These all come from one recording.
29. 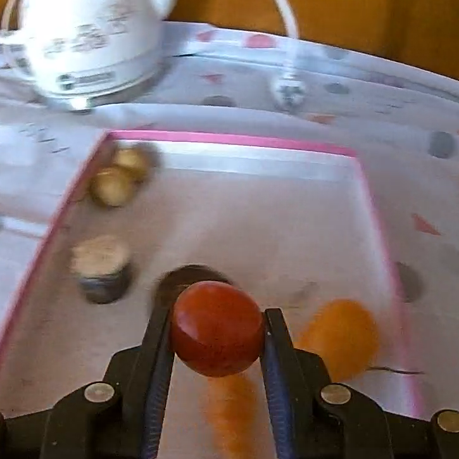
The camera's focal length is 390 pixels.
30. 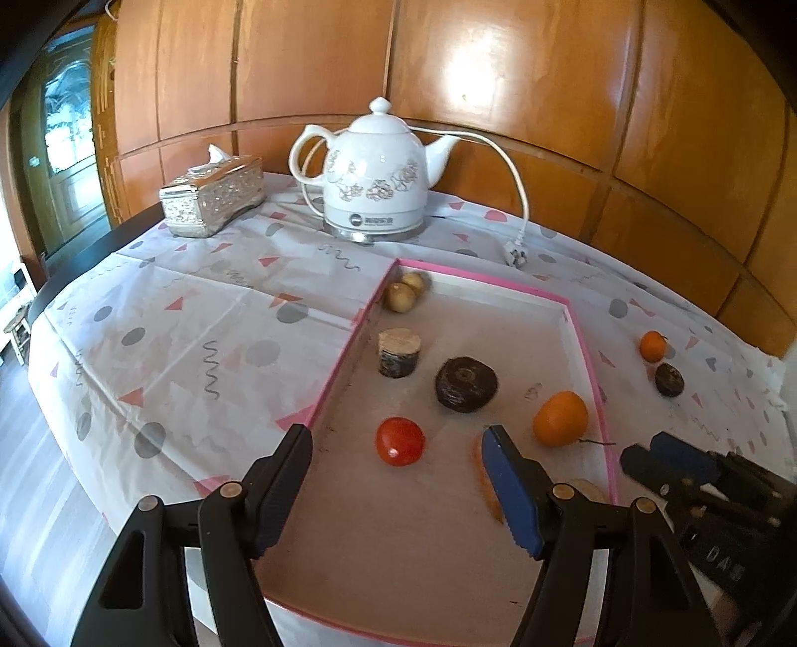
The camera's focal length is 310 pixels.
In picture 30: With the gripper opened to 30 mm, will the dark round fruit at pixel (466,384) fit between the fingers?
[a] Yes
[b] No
b
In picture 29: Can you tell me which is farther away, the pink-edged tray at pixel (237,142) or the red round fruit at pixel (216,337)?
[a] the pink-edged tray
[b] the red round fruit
a
